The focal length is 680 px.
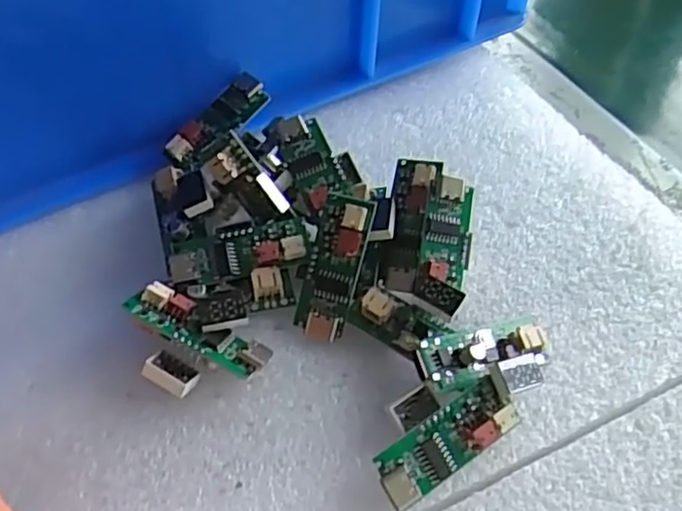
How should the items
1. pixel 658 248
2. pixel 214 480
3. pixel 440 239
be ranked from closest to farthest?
pixel 214 480 < pixel 440 239 < pixel 658 248

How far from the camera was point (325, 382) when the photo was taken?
178 mm

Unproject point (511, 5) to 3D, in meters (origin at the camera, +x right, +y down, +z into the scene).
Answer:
(0.073, -0.106, 0.291)

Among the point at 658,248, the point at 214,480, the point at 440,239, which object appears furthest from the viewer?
the point at 658,248

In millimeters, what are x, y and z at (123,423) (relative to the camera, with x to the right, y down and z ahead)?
(-54, 42, 170)

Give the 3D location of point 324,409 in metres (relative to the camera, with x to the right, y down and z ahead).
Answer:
(-0.004, 0.039, 0.174)

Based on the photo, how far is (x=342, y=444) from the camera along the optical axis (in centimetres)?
16.9

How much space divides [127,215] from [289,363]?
0.074 m

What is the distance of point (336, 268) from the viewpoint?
187mm

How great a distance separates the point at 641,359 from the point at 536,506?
55mm

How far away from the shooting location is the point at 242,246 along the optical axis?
194 millimetres

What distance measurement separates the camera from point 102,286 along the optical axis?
7.83 inches

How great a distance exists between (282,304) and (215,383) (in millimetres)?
29

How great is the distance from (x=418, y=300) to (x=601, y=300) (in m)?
0.060

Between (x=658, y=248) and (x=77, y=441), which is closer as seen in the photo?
(x=77, y=441)

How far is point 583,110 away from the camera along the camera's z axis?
0.316m

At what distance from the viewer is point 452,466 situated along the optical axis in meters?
0.162

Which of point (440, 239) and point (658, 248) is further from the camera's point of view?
point (658, 248)

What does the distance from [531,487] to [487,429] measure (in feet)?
0.056

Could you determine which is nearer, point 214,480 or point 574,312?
point 214,480

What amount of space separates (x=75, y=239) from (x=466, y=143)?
136 mm

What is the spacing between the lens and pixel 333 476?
16.3 centimetres

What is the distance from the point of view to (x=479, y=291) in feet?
0.662
